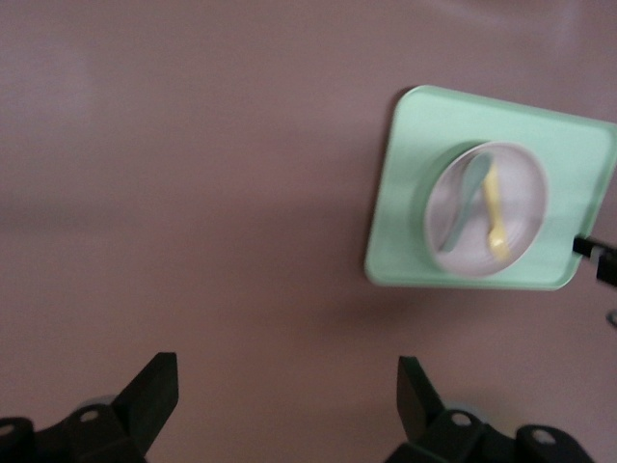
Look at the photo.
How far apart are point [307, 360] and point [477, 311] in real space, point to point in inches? 11.0 inches
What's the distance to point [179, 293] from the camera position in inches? 18.3 inches
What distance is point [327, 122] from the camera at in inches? 17.7 inches
